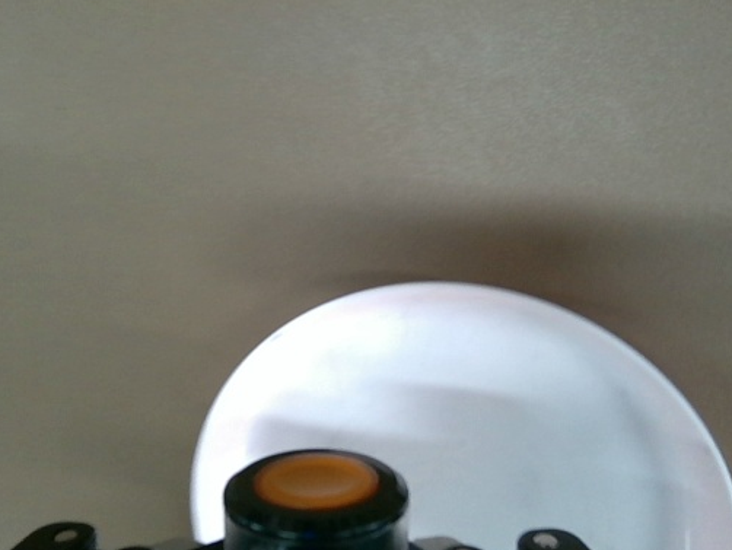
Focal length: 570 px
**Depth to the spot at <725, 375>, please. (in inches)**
About 6.7 in.

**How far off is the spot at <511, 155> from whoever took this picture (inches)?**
Its depth is about 6.9 in.

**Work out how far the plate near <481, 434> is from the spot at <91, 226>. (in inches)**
It's about 6.4 in.

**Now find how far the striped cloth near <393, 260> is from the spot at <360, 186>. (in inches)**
I don't see any striped cloth in this image.

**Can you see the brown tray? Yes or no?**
No

